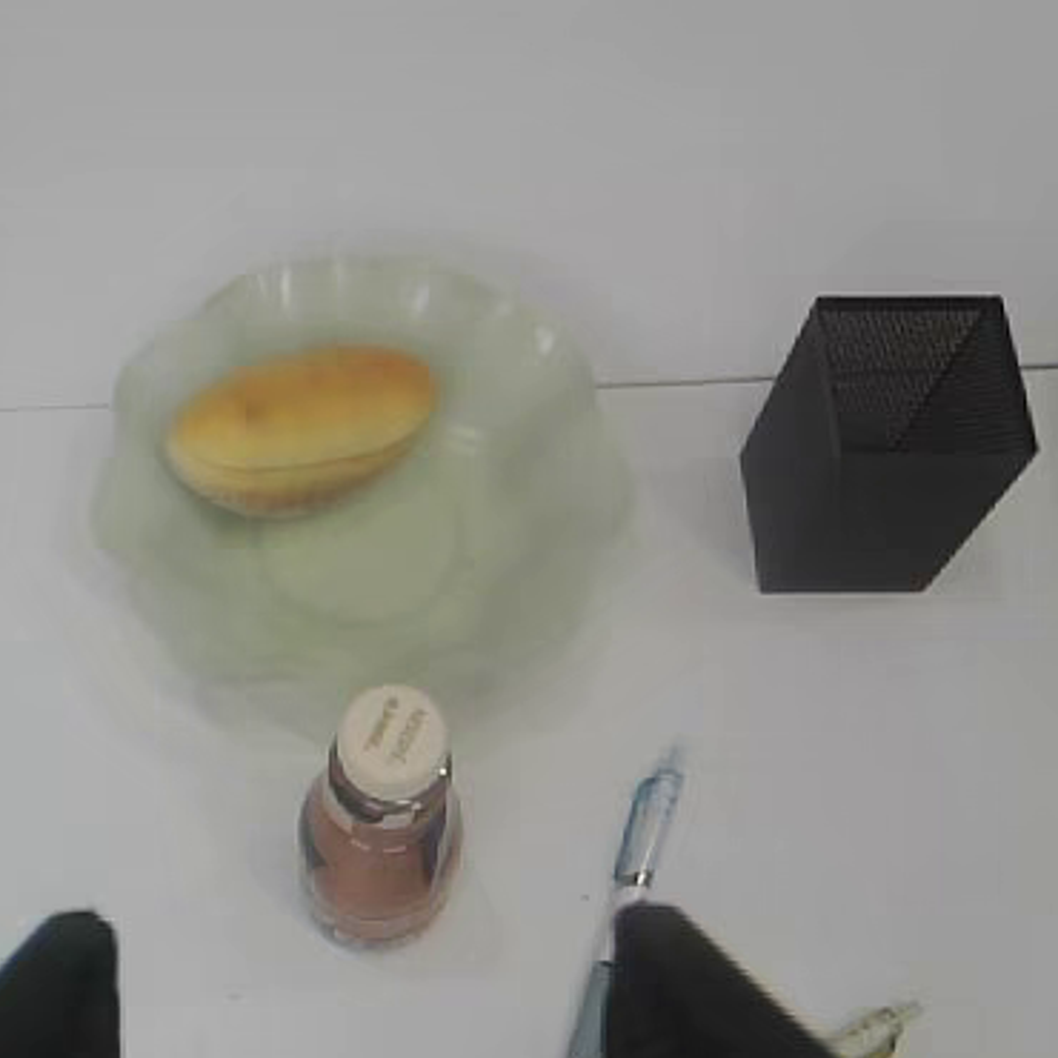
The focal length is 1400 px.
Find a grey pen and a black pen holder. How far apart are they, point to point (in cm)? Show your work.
Grey pen: at (659, 793), depth ≈ 55.8 cm
Black pen holder: at (873, 464), depth ≈ 51.2 cm
Offset in the image plane ≈ 14.1 cm
Depth offset = 55.8 - 51.2 = 4.6 cm
Straight-line distance = √(offset in the image plane² + depth offset²) = √(14.1² + 4.6²) = 14.8 cm
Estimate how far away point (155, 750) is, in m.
0.574
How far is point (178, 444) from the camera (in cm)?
56.0
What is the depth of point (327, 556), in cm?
60.7
